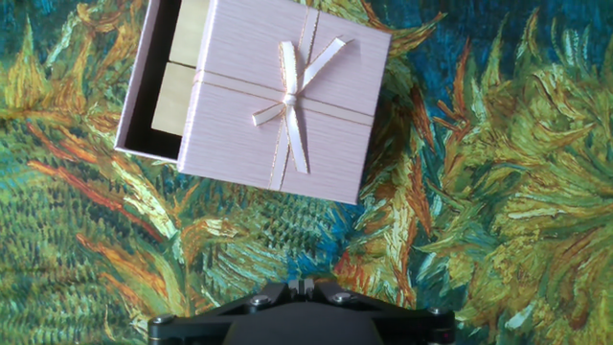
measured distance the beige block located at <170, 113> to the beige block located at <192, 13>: 0.086 m.
